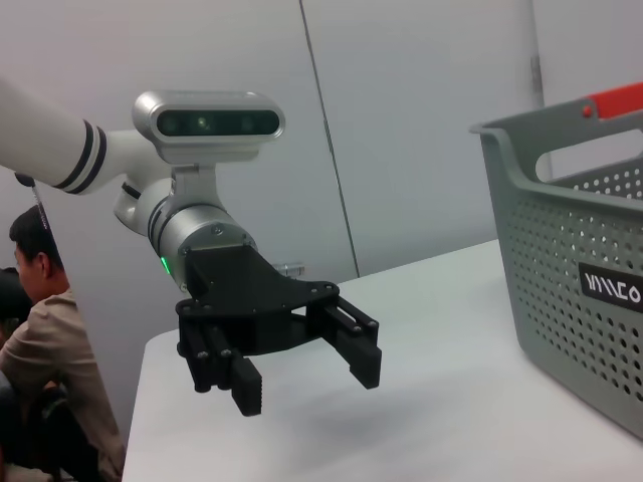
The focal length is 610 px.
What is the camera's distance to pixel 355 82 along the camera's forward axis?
0.81 m

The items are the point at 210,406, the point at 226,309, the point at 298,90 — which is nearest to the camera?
the point at 226,309

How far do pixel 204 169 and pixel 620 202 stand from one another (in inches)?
11.34

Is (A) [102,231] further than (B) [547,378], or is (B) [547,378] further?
(A) [102,231]

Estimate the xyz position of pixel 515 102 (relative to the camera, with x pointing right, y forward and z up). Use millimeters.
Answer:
(260, 845, 193)

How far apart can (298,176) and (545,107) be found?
383mm

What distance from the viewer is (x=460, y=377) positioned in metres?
0.51

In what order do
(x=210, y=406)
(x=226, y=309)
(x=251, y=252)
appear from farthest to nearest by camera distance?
(x=210, y=406) → (x=251, y=252) → (x=226, y=309)

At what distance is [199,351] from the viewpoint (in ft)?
1.13

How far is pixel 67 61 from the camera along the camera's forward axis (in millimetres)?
746

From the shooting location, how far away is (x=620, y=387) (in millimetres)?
389

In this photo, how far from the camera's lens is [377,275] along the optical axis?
2.671 feet

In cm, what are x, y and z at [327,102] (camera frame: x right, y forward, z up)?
(-0.1, 80.9, 18.6)

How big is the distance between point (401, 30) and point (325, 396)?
0.50 metres

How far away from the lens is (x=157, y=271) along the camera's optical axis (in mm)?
834

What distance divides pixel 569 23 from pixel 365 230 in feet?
1.20

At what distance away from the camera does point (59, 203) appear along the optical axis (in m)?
0.79

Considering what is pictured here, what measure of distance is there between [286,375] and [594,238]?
1.075ft

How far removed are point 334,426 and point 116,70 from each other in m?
0.52

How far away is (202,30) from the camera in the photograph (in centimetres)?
76.0

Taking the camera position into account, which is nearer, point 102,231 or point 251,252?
point 251,252

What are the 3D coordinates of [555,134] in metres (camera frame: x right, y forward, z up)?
(0.195, 0.525, 0.093)

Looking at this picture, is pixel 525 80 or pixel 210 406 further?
pixel 525 80
